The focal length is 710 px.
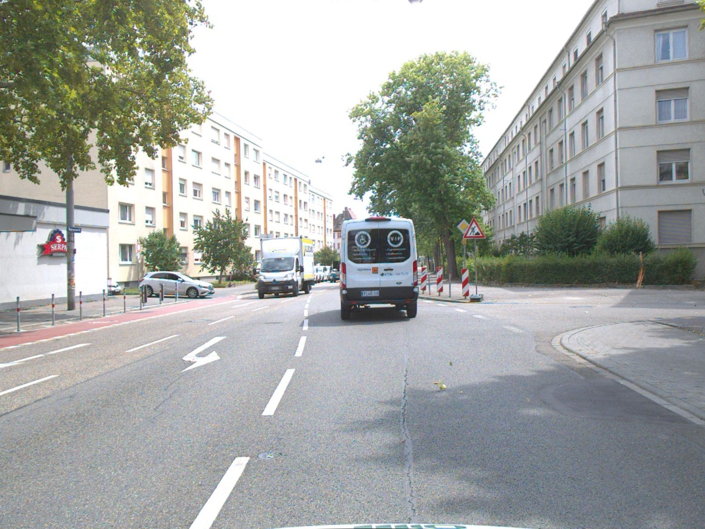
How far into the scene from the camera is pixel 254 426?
6.84 meters

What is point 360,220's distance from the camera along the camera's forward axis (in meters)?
17.5

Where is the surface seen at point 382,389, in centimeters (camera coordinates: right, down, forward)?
(36, 142, 855)

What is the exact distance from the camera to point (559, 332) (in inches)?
559

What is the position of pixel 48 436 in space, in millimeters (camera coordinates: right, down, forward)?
(-2731, 1475, 6483)

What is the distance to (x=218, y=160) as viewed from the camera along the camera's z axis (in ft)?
230

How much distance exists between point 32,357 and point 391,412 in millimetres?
8267

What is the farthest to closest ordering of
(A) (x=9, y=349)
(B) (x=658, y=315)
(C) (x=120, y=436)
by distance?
(B) (x=658, y=315) > (A) (x=9, y=349) > (C) (x=120, y=436)

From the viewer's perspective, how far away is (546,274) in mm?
33955

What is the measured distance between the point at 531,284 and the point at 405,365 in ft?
84.9

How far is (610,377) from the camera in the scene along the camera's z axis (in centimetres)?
928

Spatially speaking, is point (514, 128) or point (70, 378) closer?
point (70, 378)

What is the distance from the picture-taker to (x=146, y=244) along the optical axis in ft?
169

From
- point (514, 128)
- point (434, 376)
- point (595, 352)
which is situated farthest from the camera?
point (514, 128)

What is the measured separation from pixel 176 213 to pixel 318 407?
54.0 metres

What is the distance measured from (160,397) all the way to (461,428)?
11.8 feet

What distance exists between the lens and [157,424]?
6773 mm

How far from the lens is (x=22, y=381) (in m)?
9.76

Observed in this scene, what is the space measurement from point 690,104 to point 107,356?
3346cm

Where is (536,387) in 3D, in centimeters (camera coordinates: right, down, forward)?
(222, 142, 857)

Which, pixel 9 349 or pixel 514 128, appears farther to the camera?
pixel 514 128

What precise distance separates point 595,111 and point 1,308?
33295mm

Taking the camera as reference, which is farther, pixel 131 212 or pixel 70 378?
pixel 131 212
